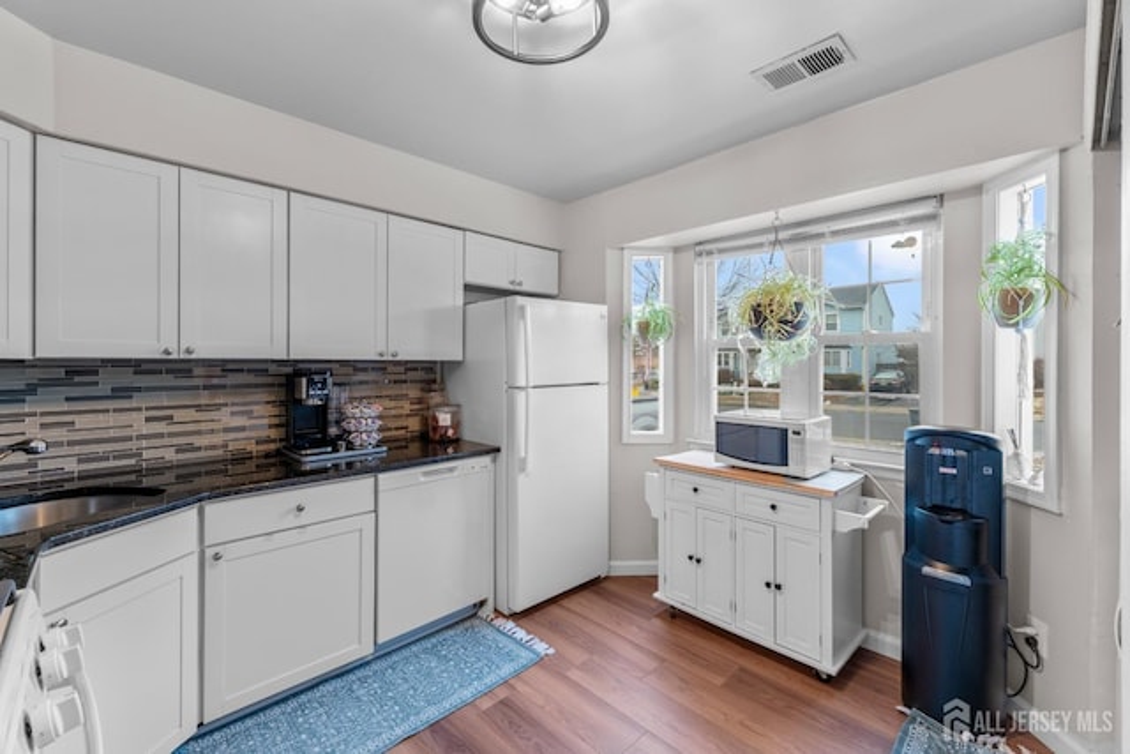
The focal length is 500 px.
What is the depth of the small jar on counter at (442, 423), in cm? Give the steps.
Edge pixels: (444, 404), (444, 442)
Physical span ≈ 23.5 cm
Apparent span = 442 − 404 = 38 px
Distance = focal length × physical span / apparent span = 500 × 23.5 / 38 = 309.2 cm
